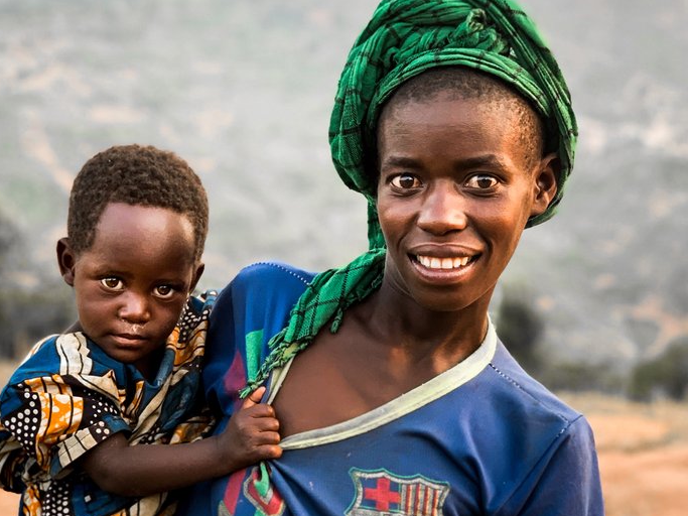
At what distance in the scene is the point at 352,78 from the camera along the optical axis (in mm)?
1724

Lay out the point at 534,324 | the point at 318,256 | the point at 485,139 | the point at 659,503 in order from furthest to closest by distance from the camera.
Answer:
1. the point at 318,256
2. the point at 534,324
3. the point at 659,503
4. the point at 485,139

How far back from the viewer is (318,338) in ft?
5.81

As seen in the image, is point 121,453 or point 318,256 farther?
point 318,256

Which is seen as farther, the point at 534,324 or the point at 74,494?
the point at 534,324

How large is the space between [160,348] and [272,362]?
0.90ft

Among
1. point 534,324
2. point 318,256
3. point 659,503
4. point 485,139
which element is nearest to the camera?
point 485,139

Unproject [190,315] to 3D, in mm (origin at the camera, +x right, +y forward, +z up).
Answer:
(-287, 1983, -109)

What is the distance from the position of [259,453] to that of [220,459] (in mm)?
75

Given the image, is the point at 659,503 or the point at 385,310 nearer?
the point at 385,310

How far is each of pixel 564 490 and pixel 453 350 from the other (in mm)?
280

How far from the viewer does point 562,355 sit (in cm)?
4774

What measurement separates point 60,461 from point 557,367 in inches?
1066

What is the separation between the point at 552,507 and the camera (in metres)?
1.56

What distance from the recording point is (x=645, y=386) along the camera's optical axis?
2389 centimetres

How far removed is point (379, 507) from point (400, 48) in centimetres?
72

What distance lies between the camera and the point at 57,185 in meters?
70.5

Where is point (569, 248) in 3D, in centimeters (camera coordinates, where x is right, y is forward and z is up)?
(1634, 7721, 69)

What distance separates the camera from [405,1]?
5.61 feet

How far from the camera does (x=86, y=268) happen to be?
1836 millimetres

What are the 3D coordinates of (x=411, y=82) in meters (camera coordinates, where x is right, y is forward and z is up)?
(0.10, 1.62, 0.27)

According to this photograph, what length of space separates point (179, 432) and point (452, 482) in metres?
0.52

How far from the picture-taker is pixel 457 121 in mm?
1557
